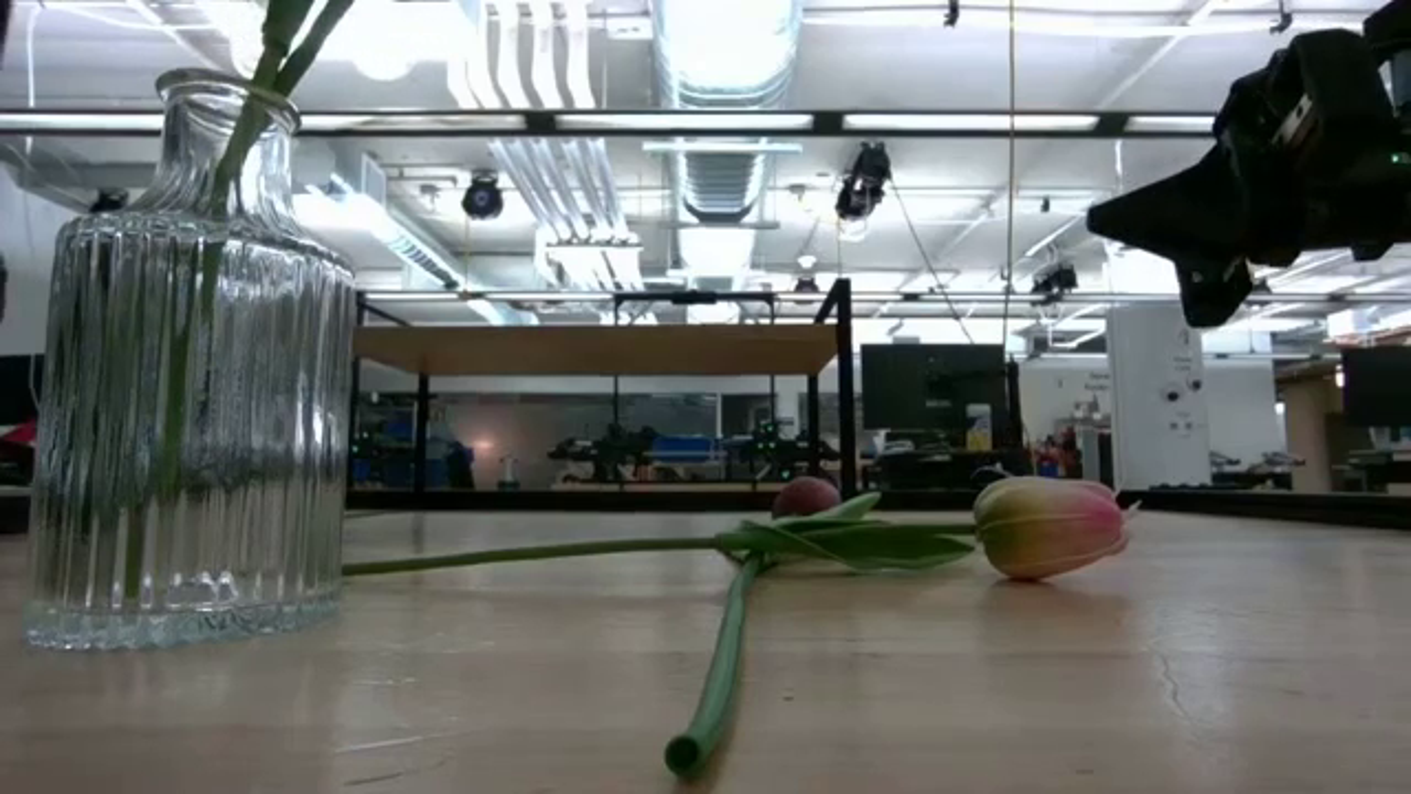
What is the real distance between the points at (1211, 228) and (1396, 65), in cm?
13.8
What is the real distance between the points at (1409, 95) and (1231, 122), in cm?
7.7
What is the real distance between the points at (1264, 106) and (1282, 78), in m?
0.061
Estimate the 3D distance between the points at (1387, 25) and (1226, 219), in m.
0.154
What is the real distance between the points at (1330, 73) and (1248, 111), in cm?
10.8
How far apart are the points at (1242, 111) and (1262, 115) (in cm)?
1.6
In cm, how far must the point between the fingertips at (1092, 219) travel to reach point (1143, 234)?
2.8
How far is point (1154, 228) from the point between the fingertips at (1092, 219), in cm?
3.3
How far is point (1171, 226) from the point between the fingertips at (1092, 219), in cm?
4.1
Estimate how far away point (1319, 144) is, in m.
0.318
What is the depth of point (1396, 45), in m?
0.389
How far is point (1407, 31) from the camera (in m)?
0.382
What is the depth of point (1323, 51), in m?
0.324
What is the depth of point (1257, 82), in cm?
40.3
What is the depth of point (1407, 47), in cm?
38.2
